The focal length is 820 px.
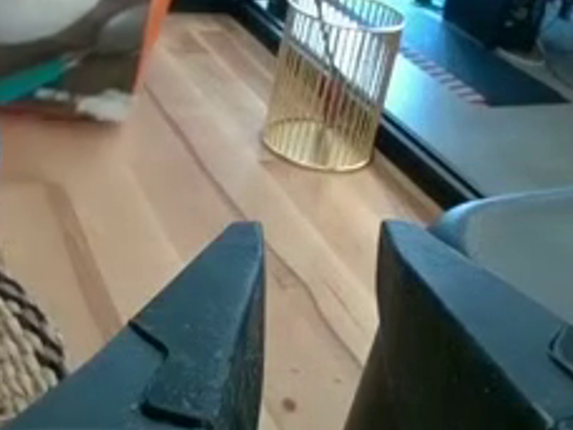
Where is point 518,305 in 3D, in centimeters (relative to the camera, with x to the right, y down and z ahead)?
(2.3, 0.9, 8.3)

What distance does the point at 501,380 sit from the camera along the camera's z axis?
0.07m

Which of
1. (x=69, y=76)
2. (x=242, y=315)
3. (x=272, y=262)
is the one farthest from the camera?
(x=69, y=76)

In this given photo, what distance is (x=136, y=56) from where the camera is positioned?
0.52 metres

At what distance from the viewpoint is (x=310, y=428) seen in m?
0.35

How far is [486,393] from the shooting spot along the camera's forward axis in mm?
77

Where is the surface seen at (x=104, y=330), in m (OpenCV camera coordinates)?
(-0.082, 0.051, 0.371)

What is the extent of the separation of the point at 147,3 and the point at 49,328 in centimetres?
23.6

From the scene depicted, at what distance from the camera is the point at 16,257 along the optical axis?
0.40 metres

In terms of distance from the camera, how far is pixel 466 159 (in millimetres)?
2539

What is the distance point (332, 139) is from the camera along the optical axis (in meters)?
0.54

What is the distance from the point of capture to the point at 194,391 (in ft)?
0.21

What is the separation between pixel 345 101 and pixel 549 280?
1.217 ft

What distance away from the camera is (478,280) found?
0.09 metres

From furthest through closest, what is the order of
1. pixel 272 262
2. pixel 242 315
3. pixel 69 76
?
pixel 69 76 > pixel 272 262 > pixel 242 315

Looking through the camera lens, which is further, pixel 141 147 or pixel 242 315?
pixel 141 147

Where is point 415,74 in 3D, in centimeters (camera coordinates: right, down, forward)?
(49.3, -54.3, 311.2)

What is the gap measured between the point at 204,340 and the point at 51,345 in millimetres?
290

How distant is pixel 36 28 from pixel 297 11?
0.17 metres

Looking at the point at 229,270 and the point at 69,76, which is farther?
the point at 69,76

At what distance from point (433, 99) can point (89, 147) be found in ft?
8.30

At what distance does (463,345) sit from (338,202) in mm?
430

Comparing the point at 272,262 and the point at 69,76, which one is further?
the point at 69,76
